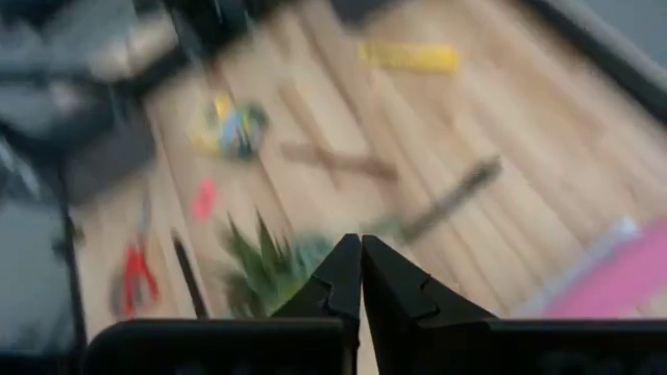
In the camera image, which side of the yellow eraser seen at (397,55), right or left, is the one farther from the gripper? right
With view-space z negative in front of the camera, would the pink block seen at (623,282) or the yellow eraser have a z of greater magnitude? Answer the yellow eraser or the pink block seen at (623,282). the yellow eraser
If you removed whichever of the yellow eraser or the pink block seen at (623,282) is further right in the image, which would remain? the yellow eraser
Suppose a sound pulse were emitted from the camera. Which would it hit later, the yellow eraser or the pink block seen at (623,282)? the yellow eraser
